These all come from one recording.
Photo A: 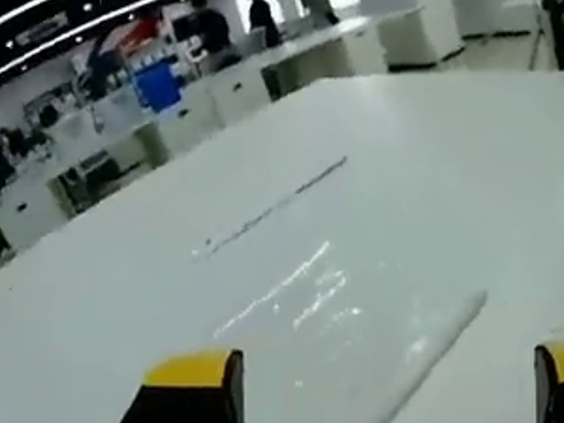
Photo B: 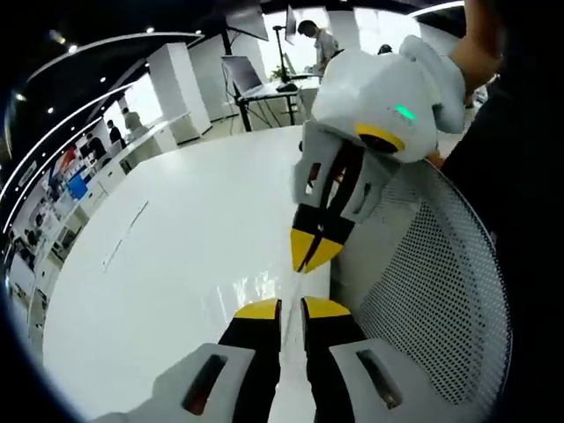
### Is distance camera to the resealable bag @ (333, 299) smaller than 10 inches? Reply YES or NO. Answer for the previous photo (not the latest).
NO

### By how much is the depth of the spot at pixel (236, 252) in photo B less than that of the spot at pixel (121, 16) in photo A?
206.2 inches

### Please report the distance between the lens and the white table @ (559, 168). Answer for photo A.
approximately 15.4 inches

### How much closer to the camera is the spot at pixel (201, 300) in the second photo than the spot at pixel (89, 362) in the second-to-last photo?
6.6 inches

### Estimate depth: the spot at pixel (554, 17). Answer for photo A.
approximately 29.6 inches

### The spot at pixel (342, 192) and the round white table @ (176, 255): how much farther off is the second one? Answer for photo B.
approximately 8.4 inches

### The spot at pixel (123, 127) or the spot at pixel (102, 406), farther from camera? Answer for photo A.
the spot at pixel (123, 127)

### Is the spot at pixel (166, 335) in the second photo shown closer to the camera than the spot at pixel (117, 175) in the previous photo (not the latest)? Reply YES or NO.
YES

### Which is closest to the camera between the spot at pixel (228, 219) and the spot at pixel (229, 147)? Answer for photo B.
the spot at pixel (228, 219)

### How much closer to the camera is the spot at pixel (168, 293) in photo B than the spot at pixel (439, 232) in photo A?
4.2 inches

